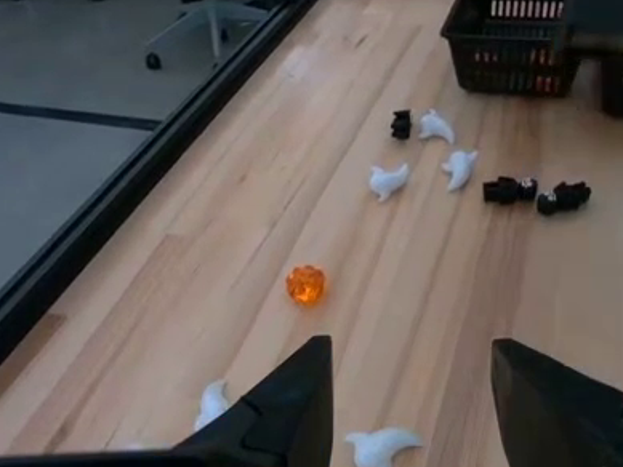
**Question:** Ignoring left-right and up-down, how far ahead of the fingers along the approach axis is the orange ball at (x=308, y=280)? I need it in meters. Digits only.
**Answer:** 0.184

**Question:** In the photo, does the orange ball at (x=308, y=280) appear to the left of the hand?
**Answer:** Yes.

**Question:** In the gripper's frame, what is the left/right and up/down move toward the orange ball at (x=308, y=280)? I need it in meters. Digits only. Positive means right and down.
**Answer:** -0.057, 0.050

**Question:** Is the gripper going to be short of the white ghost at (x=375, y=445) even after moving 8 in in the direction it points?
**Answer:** No.

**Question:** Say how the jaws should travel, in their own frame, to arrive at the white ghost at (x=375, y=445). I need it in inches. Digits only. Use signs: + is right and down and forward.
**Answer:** -0.6, 3.9, 4.0

